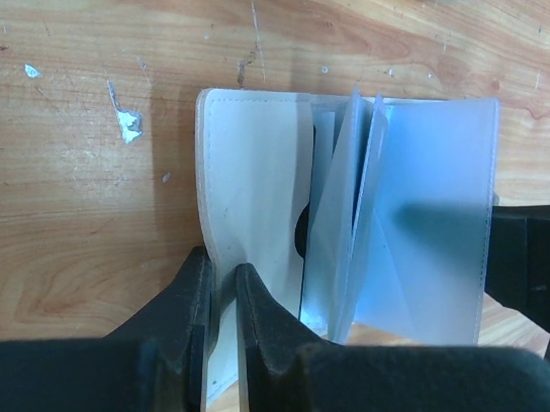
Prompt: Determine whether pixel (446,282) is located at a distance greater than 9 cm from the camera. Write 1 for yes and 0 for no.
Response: 1

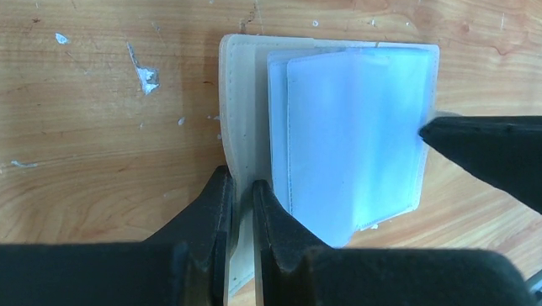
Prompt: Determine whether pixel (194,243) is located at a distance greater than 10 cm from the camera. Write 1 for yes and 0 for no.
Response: 0

